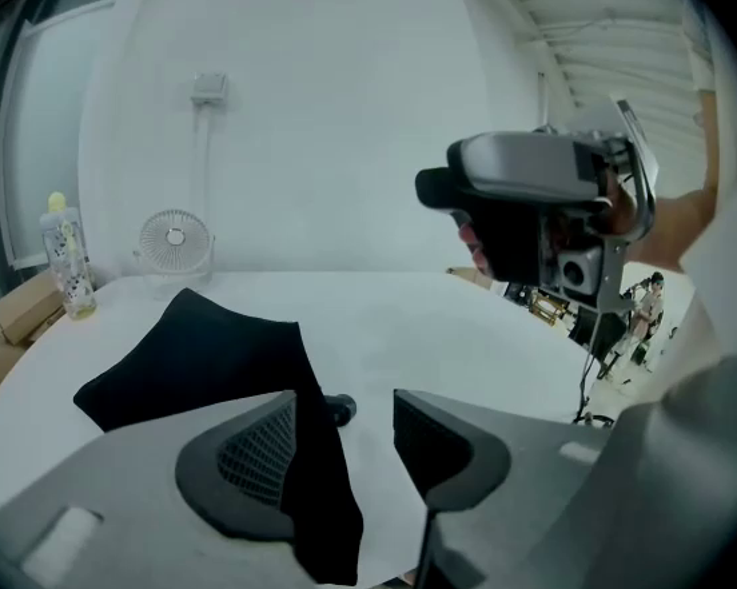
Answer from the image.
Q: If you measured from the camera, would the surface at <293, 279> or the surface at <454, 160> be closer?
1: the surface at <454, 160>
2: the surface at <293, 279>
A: 1
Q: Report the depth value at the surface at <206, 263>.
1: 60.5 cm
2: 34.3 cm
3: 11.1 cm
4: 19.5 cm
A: 2
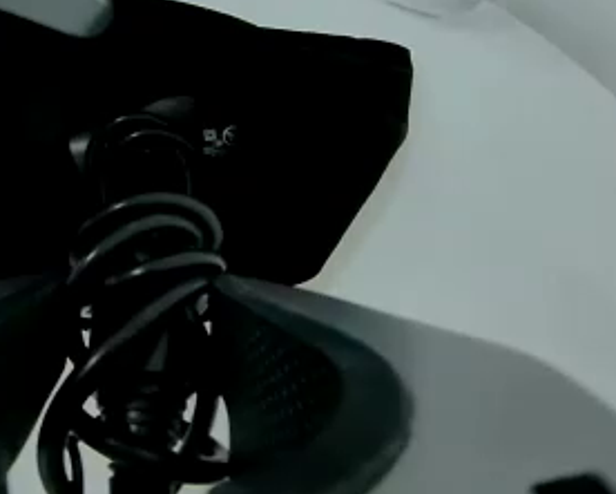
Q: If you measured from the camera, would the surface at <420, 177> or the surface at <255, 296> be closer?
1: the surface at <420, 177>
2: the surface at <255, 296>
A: 2
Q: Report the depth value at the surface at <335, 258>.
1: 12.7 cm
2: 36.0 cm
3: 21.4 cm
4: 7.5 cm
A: 3
